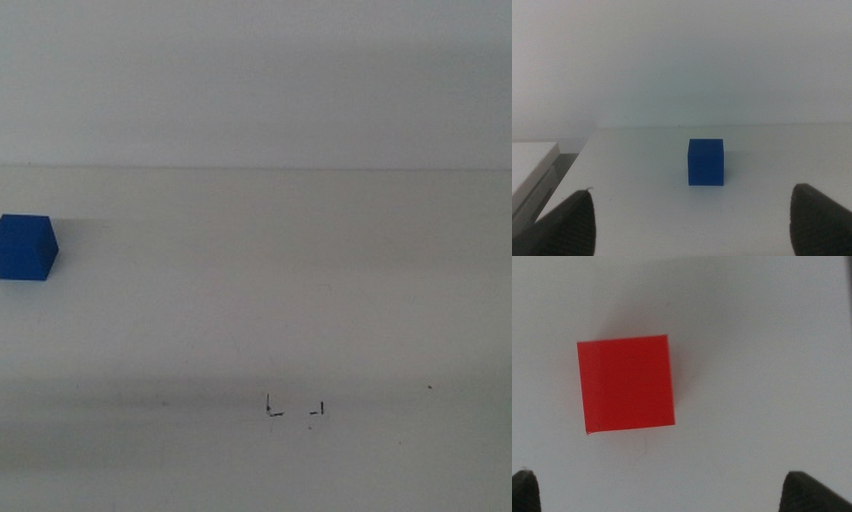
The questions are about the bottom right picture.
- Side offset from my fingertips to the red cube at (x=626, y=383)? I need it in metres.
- Something like 0.014m left.
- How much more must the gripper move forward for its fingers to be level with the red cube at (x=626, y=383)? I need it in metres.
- The red cube at (x=626, y=383): 0.101m.
